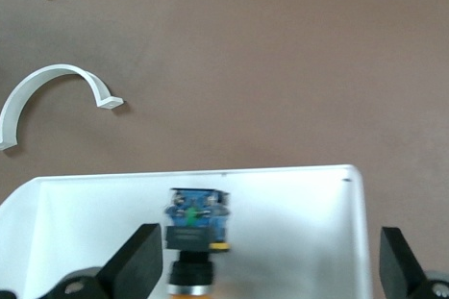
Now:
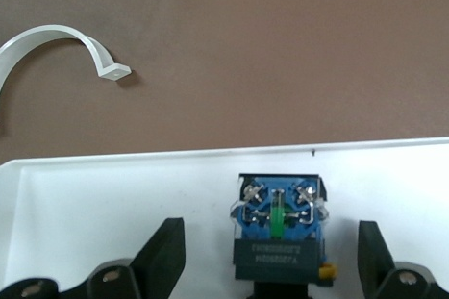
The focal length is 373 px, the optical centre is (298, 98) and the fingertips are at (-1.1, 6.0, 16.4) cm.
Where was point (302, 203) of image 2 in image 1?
[206, 205]
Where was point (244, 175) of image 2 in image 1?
[175, 189]
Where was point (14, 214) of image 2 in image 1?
[36, 214]
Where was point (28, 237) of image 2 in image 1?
[45, 230]
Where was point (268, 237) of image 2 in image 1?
[184, 225]
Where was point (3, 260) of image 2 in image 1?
[28, 247]
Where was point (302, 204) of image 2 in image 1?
[206, 206]
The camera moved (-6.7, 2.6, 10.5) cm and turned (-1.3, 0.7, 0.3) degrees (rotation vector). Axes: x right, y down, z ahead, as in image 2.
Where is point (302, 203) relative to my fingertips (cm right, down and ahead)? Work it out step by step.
In image 1: (206, 205)
Lens distortion: small
With the camera's turn undone = (206, 205) rotated by (1.3, -0.7, -0.3) degrees = (202, 197)
Parallax in x = 202 − 302 = -100 px
Pixels from centre = 202 − 298 = -96 px
Depth = (focal length × move right − pixels from centre × move ahead) ÷ parallax = (373 × (-6.7) − (-96) × 10.5) ÷ (-100) = (-2499.1 − (-1008)) ÷ (-100) = -1491.1 ÷ (-100) = 14.9 cm
Right of the camera = (x − centre x) × depth ÷ focal length = (302 − 298) × 14.9 ÷ 373 = 0.2 cm
Down from the camera = (y − centre y) × depth ÷ focal length = (203 − 98) × 14.9 ÷ 373 = 4.2 cm
From the fingertips = (right, down, depth) − fingertips = (0.2, 4.2, 14.9) − (-1.1, 6.0, 16.4) = (1.3, -1.8, -1.5) cm
Between the fingers? no
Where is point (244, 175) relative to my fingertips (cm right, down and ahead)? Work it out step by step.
In image 1: (175, 189)
Lens distortion: small
With the camera's turn undone = (175, 189) rotated by (1.3, -0.7, -0.3) degrees = (171, 181)
Parallax in x = 171 − 244 = -73 px
Pixels from centre = 171 − 298 = -127 px
Depth = (focal length × move right − pixels from centre × move ahead) ÷ parallax = (373 × (-6.7) − (-127) × 10.5) ÷ (-73) = (-2499.1 − (-1333.5)) ÷ (-73) = -1165.6 ÷ (-73) = 16.0 cm
Right of the camera = (x − centre x) × depth ÷ focal length = (244 − 298) × 16.0 ÷ 373 = -2.3 cm
Down from the camera = (y − centre y) × depth ÷ focal length = (175 − 98) × 16.0 ÷ 373 = 3.3 cm
From the fingertips = (right, down, depth) − fingertips = (-2.3, 3.3, 16.0) − (-1.1, 6.0, 16.4) = (-1.2, -2.7, -0.4) cm
Between the fingers? no
